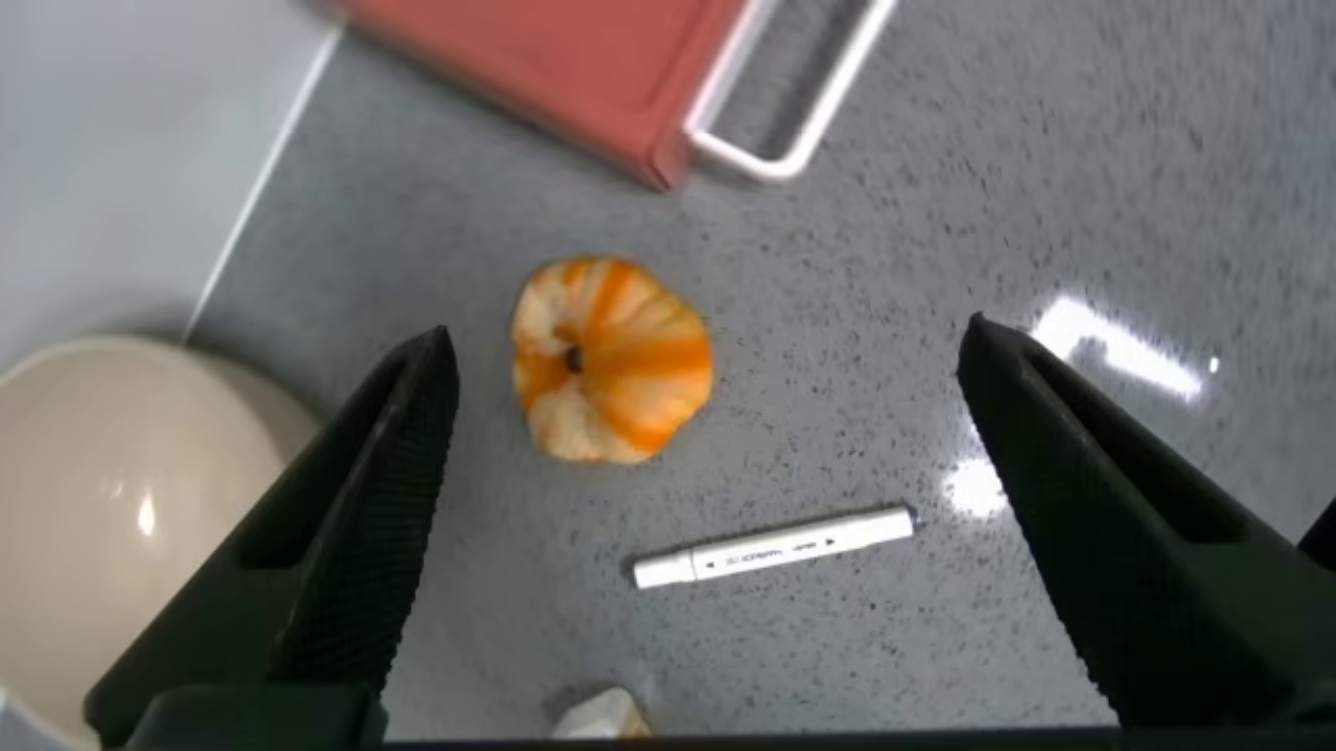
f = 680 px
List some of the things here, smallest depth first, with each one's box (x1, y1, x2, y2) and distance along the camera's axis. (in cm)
1. orange and white pumpkin: [511, 259, 712, 463]; 31.7 cm
2. white marker: [635, 507, 914, 588]; 33.5 cm
3. white bowl: [0, 336, 315, 747]; 36.6 cm

